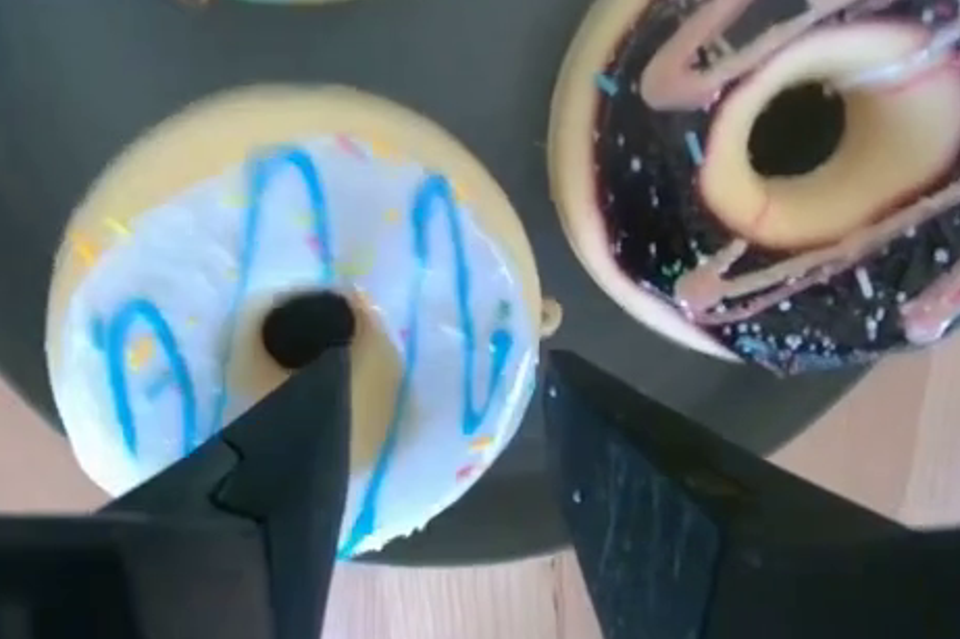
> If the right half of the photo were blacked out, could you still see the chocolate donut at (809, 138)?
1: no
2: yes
1
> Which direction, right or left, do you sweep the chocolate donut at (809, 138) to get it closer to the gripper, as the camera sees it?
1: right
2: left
2
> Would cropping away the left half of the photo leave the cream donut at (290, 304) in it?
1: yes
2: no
2
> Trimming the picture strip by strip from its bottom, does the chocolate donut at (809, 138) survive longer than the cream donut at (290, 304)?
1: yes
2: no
1
